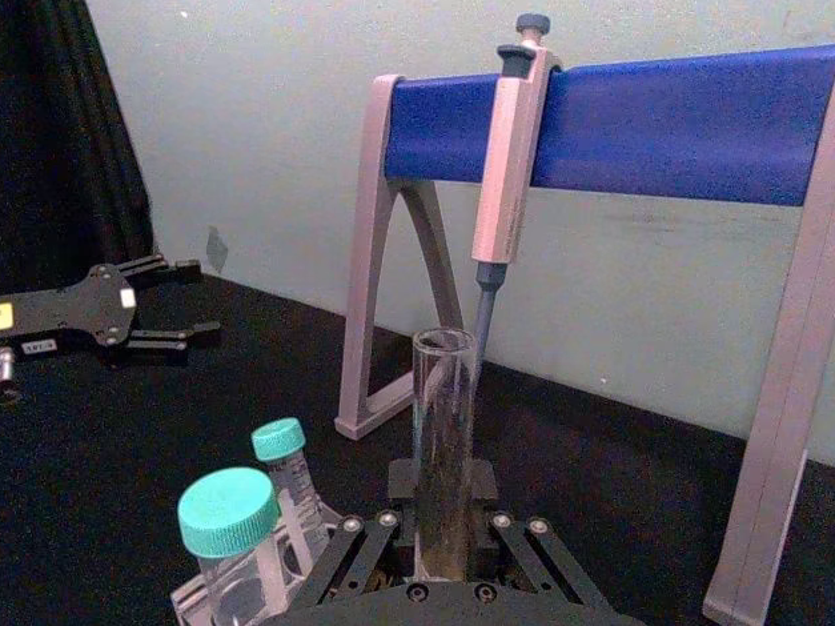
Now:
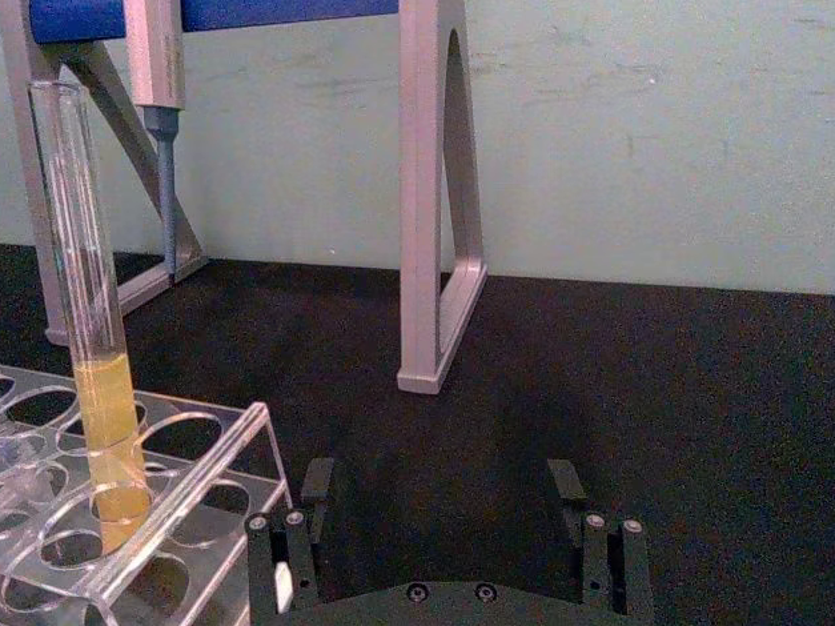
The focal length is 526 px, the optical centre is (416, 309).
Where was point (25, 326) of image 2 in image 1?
[322, 403]
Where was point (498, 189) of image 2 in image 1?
out of view
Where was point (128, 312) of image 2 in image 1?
[400, 410]
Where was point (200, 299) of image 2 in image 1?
hidden
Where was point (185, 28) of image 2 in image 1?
[531, 184]
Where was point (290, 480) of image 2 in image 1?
out of view
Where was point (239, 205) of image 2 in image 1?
[513, 315]
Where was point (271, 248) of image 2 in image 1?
[536, 362]
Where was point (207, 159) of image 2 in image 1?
hidden
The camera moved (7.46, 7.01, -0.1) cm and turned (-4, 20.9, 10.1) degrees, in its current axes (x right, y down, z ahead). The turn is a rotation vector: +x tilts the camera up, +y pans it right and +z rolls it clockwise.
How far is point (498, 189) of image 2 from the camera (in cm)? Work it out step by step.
Match in image 1: out of view, so can't triangulate
Depth ≈ 42.2 cm
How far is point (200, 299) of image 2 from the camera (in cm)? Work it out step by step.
Match in image 1: hidden, so can't triangulate
Depth ≈ 44.7 cm
